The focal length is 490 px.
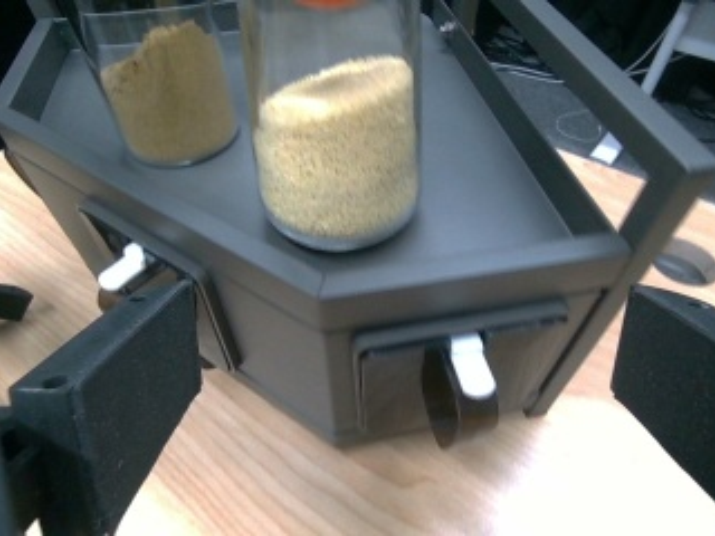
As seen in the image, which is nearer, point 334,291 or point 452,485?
point 334,291

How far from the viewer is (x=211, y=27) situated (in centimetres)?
21.5

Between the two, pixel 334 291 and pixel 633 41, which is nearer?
pixel 334 291

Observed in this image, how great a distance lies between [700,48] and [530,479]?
1.943 metres

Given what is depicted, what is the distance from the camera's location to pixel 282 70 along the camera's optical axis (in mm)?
153

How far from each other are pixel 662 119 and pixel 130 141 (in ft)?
0.720

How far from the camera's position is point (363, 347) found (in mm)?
167

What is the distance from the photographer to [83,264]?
351mm

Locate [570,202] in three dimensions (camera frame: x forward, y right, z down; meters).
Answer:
(0.205, 0.091, -0.028)

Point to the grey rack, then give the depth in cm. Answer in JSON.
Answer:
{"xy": [515, 211], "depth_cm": 21.7}

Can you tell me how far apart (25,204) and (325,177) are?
1.121 ft

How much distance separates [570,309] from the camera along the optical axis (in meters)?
0.184

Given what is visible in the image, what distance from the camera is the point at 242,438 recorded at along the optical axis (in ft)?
0.872

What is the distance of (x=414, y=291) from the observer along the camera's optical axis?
158mm

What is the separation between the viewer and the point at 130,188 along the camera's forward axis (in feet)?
0.634

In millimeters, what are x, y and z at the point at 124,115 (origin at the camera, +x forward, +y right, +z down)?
(219, -105, -69)

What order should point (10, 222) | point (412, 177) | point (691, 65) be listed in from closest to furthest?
point (412, 177)
point (10, 222)
point (691, 65)

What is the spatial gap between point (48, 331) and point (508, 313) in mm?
288
